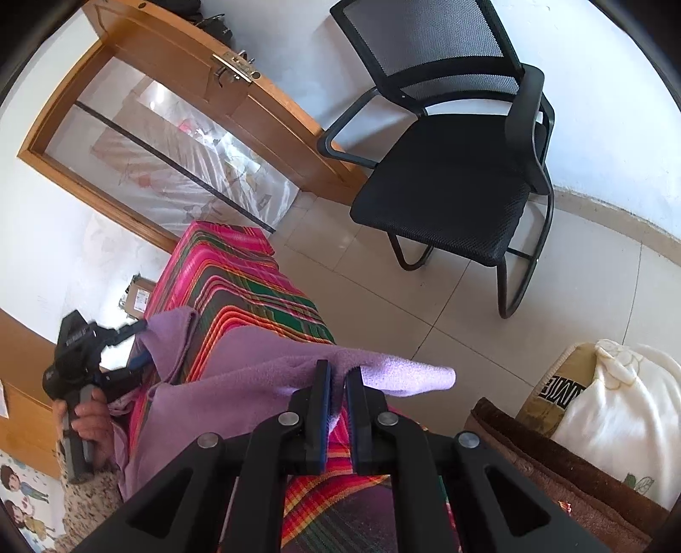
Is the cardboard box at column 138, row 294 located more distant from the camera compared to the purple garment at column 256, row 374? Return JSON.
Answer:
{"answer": true}
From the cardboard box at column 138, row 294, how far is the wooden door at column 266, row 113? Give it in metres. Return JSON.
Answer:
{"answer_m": 1.129}
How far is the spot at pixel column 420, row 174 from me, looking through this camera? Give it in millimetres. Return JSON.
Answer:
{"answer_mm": 557}
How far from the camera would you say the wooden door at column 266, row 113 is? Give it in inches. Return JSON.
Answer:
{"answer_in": 30.7}
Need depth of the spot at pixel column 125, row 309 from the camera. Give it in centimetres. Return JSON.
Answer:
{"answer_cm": 111.9}
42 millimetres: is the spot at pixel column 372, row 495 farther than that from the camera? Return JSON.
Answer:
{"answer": true}
